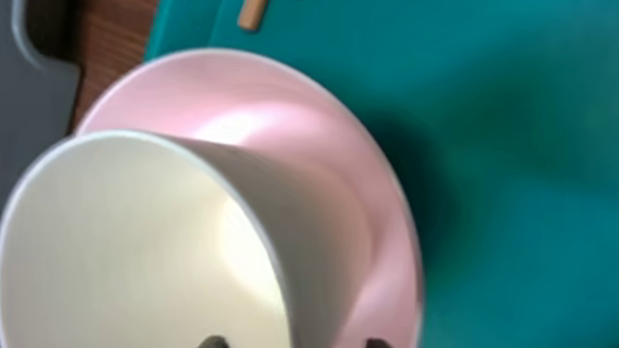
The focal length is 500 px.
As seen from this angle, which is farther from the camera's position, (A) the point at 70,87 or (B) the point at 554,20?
(A) the point at 70,87

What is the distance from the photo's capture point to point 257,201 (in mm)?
85

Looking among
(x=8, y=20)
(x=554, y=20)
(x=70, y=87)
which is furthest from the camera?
(x=70, y=87)

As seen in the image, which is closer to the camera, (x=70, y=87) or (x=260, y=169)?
(x=260, y=169)

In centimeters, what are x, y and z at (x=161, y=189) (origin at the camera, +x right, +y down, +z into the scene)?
(-3.6, 0.4, 12.2)

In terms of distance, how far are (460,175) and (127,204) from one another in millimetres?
97

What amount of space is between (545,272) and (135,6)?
0.580ft

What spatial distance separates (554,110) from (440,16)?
0.142ft

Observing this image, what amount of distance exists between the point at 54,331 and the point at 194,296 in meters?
0.036

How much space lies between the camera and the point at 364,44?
163mm

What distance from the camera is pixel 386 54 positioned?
161 mm

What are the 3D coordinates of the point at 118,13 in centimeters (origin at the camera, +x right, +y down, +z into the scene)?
(-7.8, -6.6, 20.4)

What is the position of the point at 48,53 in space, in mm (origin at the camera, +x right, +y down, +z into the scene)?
(-108, -50, 204)

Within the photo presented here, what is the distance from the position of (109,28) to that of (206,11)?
0.052 metres

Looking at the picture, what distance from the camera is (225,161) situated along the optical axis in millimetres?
90

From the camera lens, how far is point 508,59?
14.7 cm

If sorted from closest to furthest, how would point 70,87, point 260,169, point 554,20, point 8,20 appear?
1. point 260,169
2. point 554,20
3. point 8,20
4. point 70,87

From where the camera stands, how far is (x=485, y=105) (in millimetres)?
151

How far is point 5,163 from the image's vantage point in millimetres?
196

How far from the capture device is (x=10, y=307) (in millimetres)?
105

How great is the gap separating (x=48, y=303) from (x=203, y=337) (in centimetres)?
4.0

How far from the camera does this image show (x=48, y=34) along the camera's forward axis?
20.1 centimetres
